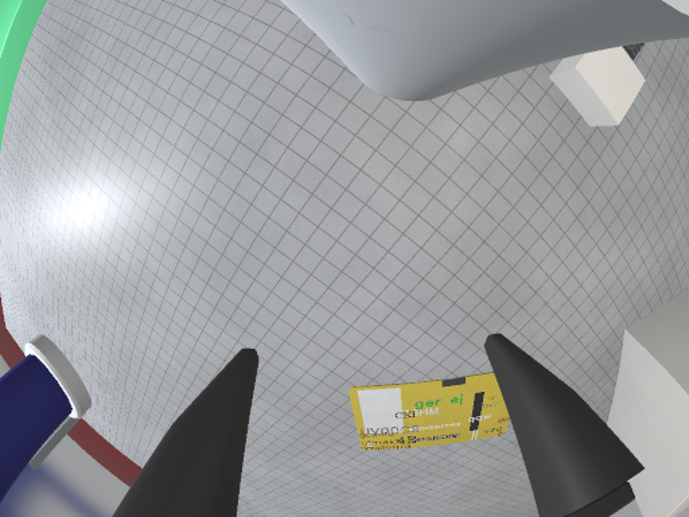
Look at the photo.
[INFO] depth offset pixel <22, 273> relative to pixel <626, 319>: 4.7 cm
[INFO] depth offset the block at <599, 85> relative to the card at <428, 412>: -7.3 cm
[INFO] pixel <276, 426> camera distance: 15.6 cm
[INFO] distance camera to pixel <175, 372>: 15.3 cm
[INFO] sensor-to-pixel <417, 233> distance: 11.0 cm
